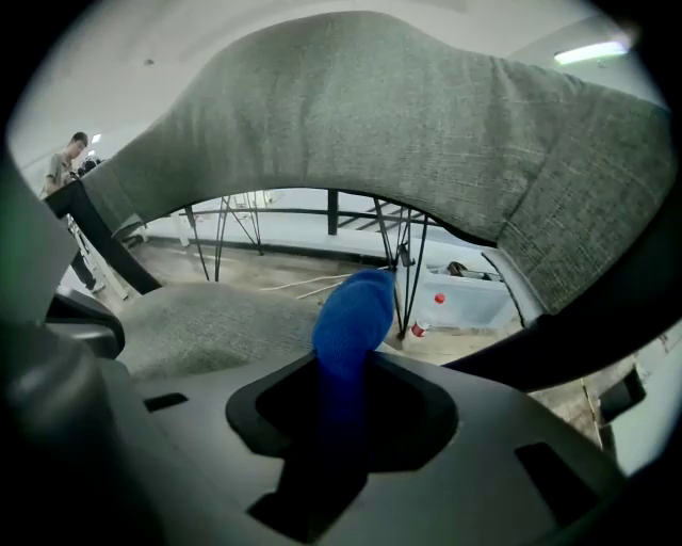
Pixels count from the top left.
From the camera's point of view, which is nearer: pixel (288, 286) or pixel (281, 339)? Answer: pixel (281, 339)
What depth does the camera see pixel (253, 149) at? Measure in cm. Answer: 15.6 centimeters
Distance, pixel (281, 339) to pixel (288, 286)? Measure in cm. Answer: 70.3 centimeters
Checking: how far is pixel (322, 268) from my camera right now? Measure in cm. Answer: 90.5 centimeters
In three-dimensional space, how far apart are pixel (253, 149) and pixel (320, 240)? Measure in cm. Answer: 82.6 centimeters
Could you estimate how far pixel (320, 240) is from the camera? Measure in cm. Answer: 98.0 centimeters
What depth does the camera see pixel (240, 241) at? Measure in cm. Answer: 104.0 centimeters
distance camera pixel (334, 370)
Measure in cm. Answer: 8.4 centimeters
